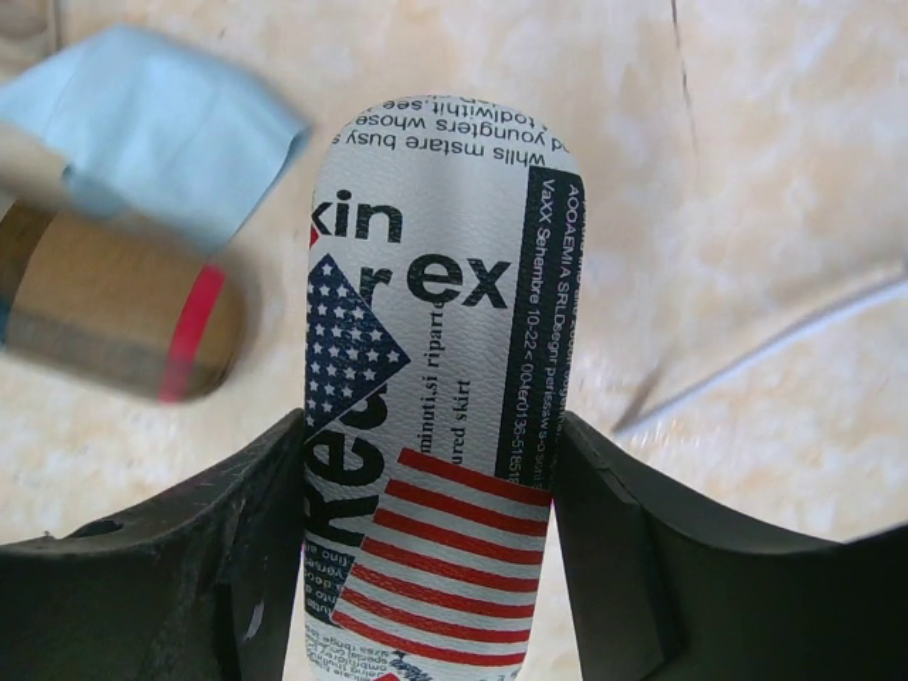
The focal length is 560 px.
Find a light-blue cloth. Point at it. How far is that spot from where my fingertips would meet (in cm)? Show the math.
Where the fingertips would meet: at (439, 420), depth ≈ 14.9 cm
Light-blue cloth: at (168, 134), depth ≈ 23.0 cm
Ahead = object depth - fingertip depth = 23.0 - 14.9 = 8.1 cm
Right of the fingertips ≈ -11.6 cm
Down from the fingertips ≈ -10.8 cm
Distance = √(ahead² + right² + down²) = √(8.1² + (-11.6)² + (-10.8)²) = 17.8 cm
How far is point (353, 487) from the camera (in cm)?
12.6
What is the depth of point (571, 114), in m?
0.24
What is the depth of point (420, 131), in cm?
11.5
